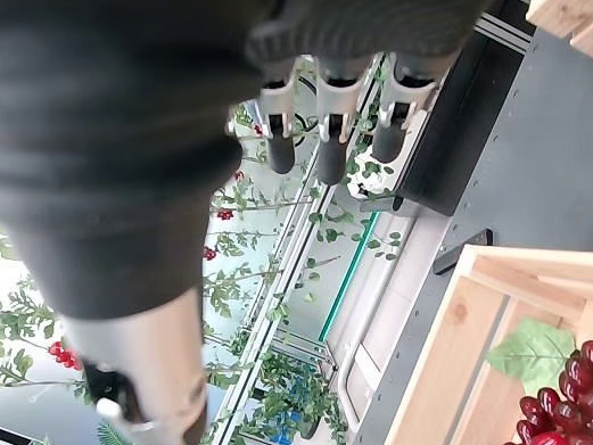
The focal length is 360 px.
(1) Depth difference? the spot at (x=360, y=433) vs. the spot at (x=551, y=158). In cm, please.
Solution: It's 20.8 centimetres deeper.
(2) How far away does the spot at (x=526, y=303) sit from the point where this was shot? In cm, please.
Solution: That's 38.0 centimetres.
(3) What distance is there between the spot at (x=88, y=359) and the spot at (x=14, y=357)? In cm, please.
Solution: I'd say 126.8 centimetres.
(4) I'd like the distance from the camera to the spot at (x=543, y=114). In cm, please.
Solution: The depth is 61.6 centimetres.
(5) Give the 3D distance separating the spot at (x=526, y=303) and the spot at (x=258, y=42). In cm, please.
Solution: That's roughly 41.8 centimetres.
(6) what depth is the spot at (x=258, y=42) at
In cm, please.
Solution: Close to 6.3 centimetres.
